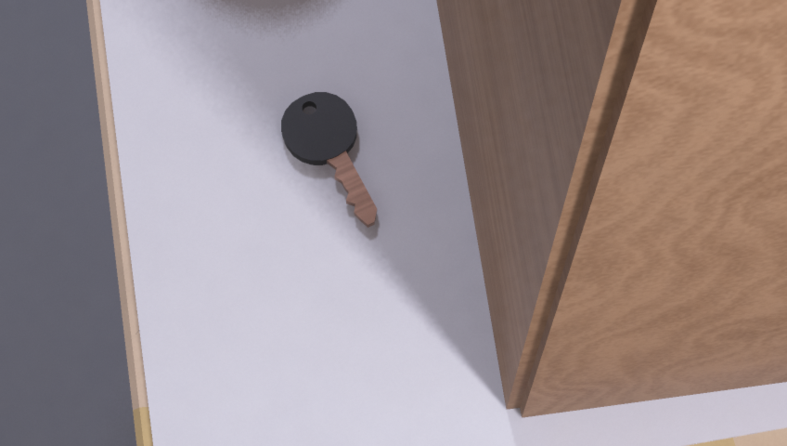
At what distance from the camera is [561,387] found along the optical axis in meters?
0.358

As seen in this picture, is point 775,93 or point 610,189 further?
point 610,189

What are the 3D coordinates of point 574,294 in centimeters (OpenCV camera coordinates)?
(3.5, 1.4, 29.3)

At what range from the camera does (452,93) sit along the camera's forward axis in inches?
16.28

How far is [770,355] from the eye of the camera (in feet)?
1.171

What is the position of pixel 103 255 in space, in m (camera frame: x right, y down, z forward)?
(-0.224, 0.025, 1.164)

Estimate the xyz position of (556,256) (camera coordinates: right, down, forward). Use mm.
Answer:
(30, 6, 279)

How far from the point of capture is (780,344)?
349 mm

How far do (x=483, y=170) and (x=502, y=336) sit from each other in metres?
0.041

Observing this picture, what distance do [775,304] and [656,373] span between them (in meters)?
0.048

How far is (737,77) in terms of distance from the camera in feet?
0.696

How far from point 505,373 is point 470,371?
1.4cm

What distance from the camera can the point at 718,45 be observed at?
0.662 ft

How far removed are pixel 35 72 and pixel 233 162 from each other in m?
0.860

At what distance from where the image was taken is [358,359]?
0.386 meters

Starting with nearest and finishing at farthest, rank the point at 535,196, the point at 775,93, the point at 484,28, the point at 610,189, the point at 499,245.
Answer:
the point at 775,93, the point at 610,189, the point at 535,196, the point at 484,28, the point at 499,245

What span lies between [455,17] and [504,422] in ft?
0.339

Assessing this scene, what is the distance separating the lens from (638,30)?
0.200m

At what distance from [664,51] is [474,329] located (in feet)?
0.638

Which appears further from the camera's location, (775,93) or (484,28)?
(484,28)

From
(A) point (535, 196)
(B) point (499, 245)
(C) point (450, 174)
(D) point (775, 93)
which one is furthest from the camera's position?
(C) point (450, 174)

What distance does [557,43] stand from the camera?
242mm

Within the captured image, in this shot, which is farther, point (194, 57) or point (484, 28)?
point (194, 57)
